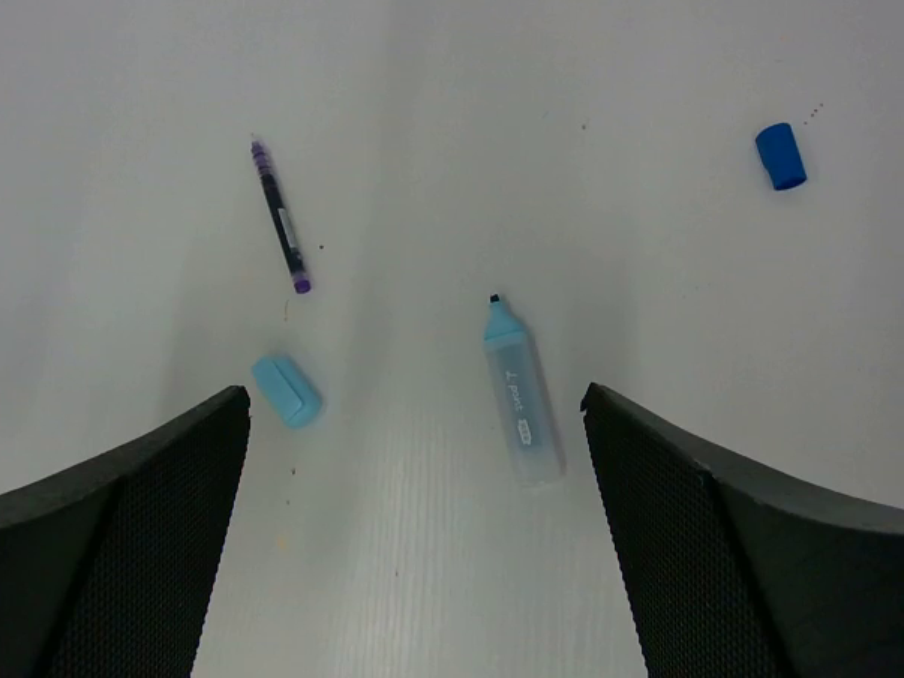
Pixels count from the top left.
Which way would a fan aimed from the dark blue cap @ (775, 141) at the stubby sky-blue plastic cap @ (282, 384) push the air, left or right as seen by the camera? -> left
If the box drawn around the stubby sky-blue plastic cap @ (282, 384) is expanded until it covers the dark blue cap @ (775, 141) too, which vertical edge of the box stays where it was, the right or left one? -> left
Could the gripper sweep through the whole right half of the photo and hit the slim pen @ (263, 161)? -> no
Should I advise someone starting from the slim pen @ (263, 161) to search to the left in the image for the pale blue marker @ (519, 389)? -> no
